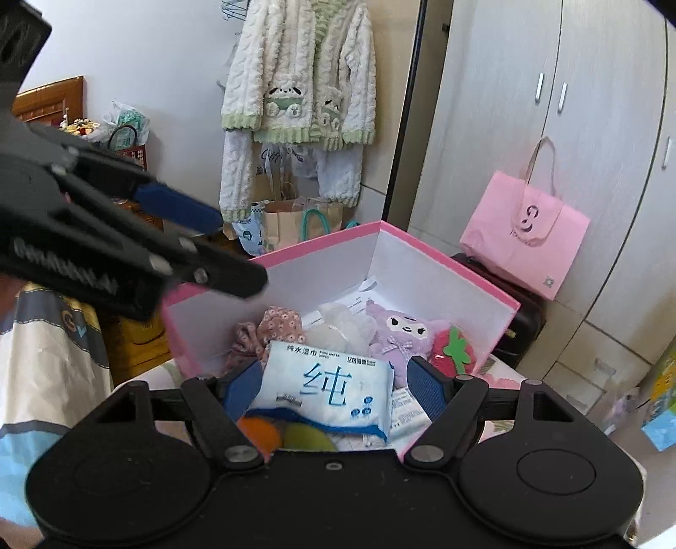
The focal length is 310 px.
What's farther from the viewpoint: the spot at pixel [290, 373] or the spot at pixel [338, 271]? the spot at pixel [338, 271]
what is distance between the spot at pixel [338, 271] and the spot at pixel [332, 376]
Report lengths in centimetres. 15.1 cm
How far away does the spot at pixel [140, 286] sit from the point where this was shot? Report lengths in centimetres. 7.8 cm
Work out how far the spot at pixel [384, 46] is from the camera's viewpoint. Report lengths in centimetres. 92.5 cm
Find the distance between the spot at pixel [332, 376] and the camera. Report lengths in centimetres. 27.1 cm
please estimate depth for the spot at pixel [456, 58]
Report lengths in centimetres. 71.4 cm
